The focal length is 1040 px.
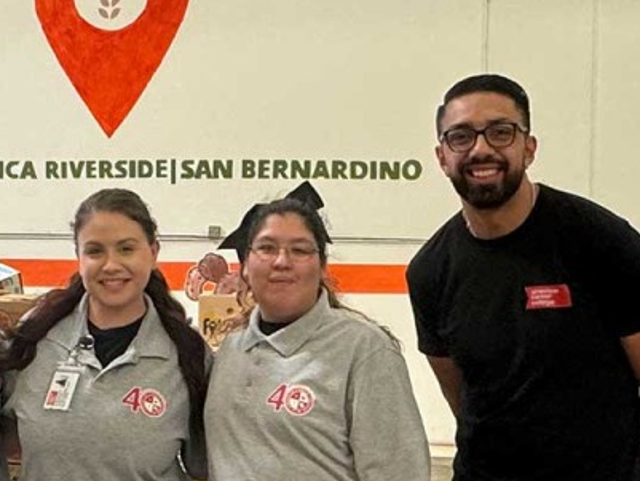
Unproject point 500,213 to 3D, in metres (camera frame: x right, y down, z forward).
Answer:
(0.35, -0.06, 2.14)

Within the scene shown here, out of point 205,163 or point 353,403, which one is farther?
point 205,163

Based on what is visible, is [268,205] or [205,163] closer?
[268,205]

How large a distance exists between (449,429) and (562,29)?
2648mm

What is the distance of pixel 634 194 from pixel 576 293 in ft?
16.5

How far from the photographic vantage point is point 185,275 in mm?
6998

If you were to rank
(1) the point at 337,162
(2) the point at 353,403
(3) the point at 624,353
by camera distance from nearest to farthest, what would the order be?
(2) the point at 353,403 → (3) the point at 624,353 → (1) the point at 337,162

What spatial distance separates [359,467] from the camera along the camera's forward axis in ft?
5.93

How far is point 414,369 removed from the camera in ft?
22.8

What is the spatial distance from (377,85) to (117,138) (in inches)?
69.7

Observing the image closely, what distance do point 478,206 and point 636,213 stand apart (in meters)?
5.13

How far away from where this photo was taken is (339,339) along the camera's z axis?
1.86 m

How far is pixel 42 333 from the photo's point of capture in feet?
6.33

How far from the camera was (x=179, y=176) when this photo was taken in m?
6.95

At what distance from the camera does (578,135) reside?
22.8ft

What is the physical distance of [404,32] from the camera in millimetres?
6909

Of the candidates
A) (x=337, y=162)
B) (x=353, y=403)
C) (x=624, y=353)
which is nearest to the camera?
(x=353, y=403)

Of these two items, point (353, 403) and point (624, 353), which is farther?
point (624, 353)

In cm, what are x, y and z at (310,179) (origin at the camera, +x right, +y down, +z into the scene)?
(-8, -40, 691)

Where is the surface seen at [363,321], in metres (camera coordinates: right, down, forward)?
(0.07, 0.14, 1.92)

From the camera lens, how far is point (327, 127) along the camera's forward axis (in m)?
6.93

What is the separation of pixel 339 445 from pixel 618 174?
5.51m

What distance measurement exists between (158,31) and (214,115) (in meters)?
0.69
